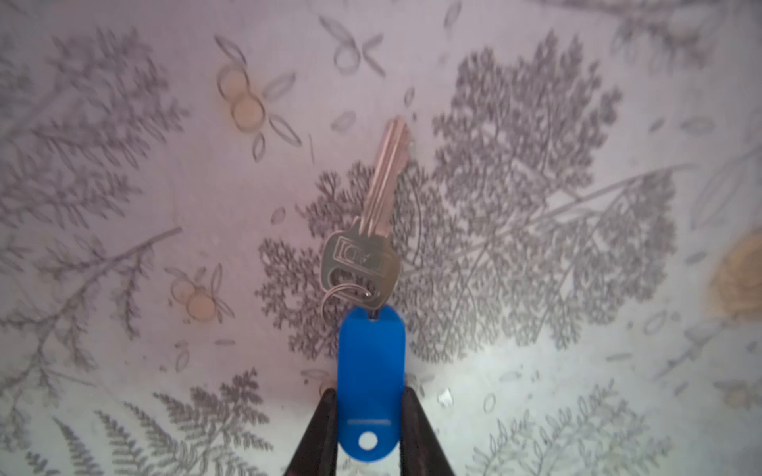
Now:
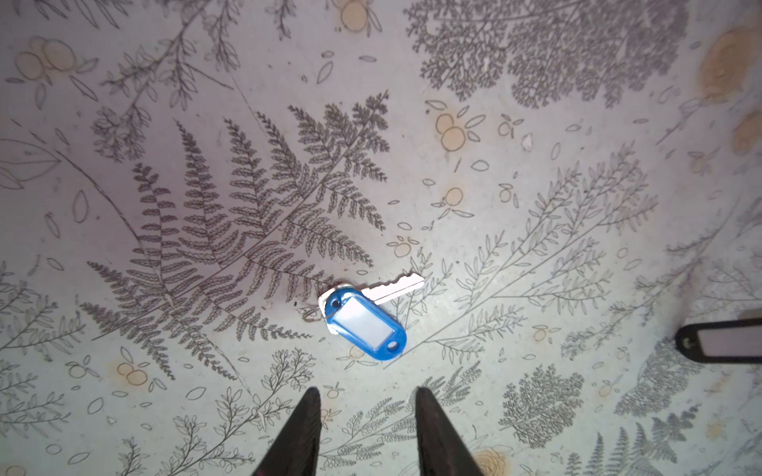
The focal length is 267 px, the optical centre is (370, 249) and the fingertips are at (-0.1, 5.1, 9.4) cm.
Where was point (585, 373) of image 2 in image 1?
out of view
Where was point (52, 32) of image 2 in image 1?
out of view
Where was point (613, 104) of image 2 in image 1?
[567, 344]
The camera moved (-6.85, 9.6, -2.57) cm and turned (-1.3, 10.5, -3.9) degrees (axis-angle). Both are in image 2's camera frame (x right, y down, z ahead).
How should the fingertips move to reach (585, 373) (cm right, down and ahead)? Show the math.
Match in image 1: out of view, so can't triangulate
Depth ≈ 17.0 cm
Right of the camera ≈ 13.9 cm
Down from the camera ≈ 7.4 cm
Offset = (right, down, depth) − fingertips = (13.9, 7.4, 17.0) − (-0.1, 5.1, 9.4) = (14.0, 2.3, 7.6) cm
If I closed now, would that point be between the fingertips? no
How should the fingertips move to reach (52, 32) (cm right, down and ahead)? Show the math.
Match in image 1: out of view, so can't triangulate
Depth ≈ 9.1 cm
Right of the camera ≈ -10.8 cm
Down from the camera ≈ -7.0 cm
Offset = (right, down, depth) − fingertips = (-10.8, -7.0, 9.1) − (-0.1, 5.1, 9.4) = (-10.7, -12.1, -0.3) cm
If I closed now, would that point be between the fingertips? no
